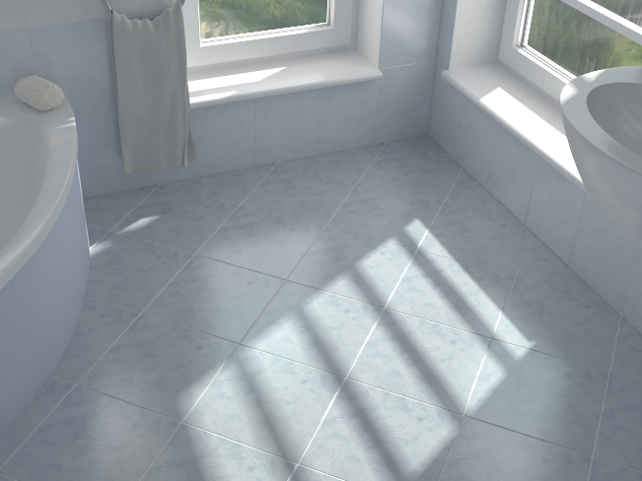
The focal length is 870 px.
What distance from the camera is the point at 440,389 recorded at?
243 centimetres

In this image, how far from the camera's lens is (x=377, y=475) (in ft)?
7.16

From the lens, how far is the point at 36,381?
7.72 feet

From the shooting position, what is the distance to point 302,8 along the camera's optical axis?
10.9ft

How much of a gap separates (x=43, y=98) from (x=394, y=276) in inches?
49.2

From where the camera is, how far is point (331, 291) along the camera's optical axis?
9.08 ft

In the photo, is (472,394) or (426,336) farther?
(426,336)

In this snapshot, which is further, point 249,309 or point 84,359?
point 249,309

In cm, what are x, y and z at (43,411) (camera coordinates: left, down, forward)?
(74, 45, 231)

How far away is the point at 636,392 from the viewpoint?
2.45 meters

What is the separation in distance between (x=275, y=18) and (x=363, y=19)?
35 cm

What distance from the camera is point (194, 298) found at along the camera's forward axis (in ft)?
8.91

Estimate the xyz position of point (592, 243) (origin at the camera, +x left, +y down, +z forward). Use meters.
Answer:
(-0.85, 0.01, 2.77)

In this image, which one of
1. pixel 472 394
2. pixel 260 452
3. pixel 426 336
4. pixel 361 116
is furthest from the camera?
pixel 361 116

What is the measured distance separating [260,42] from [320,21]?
0.84ft

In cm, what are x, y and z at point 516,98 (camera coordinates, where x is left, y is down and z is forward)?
(-70, -52, 318)

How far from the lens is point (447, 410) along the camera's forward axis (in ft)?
7.78

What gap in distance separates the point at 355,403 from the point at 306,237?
2.58 feet

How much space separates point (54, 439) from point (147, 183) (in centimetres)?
123

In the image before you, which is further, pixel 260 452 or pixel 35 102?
pixel 35 102

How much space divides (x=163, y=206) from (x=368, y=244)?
0.76 metres

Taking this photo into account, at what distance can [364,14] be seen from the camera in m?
3.37

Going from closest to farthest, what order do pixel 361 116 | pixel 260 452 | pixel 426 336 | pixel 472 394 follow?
pixel 260 452 < pixel 472 394 < pixel 426 336 < pixel 361 116
